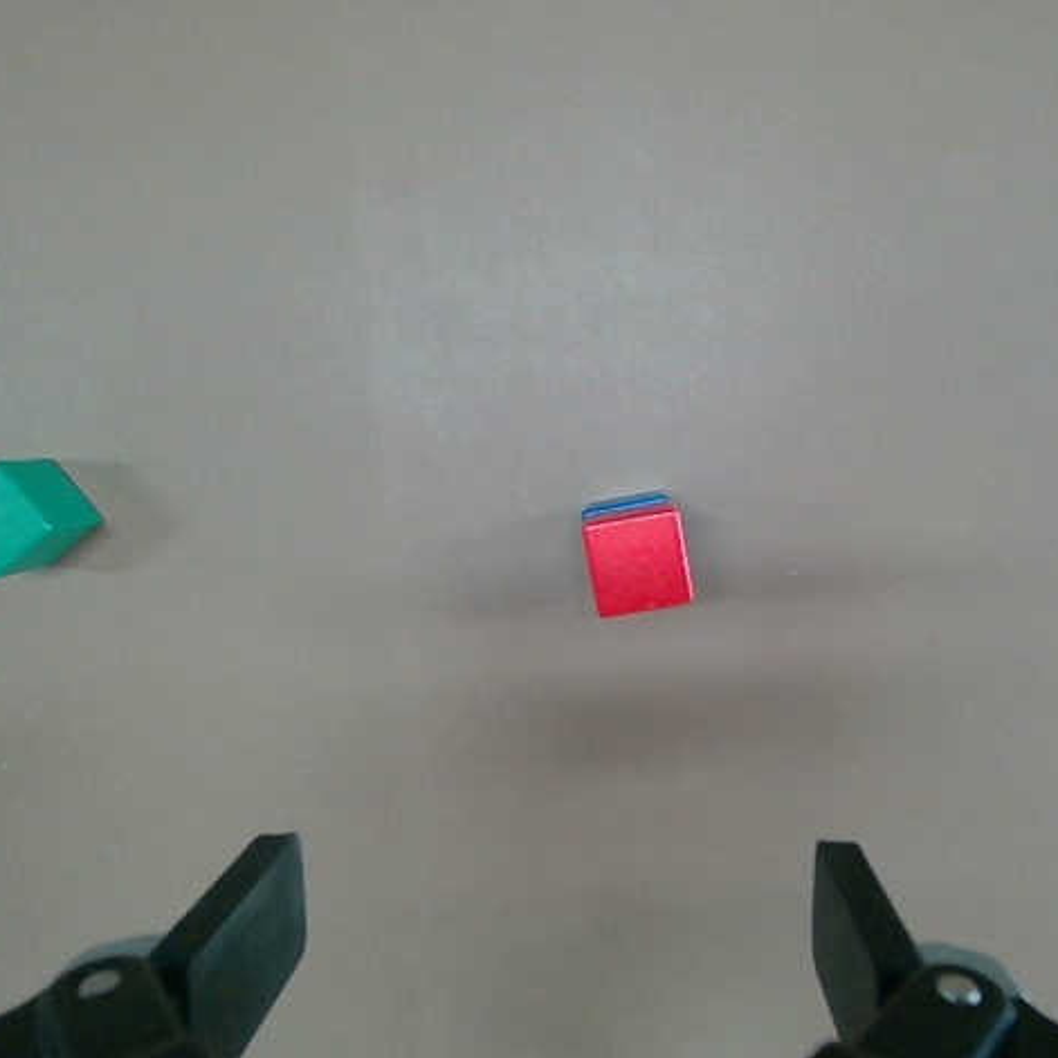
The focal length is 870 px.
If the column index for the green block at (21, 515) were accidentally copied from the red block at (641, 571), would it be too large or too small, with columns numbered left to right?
Too large
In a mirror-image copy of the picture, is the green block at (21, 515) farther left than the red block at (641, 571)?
No
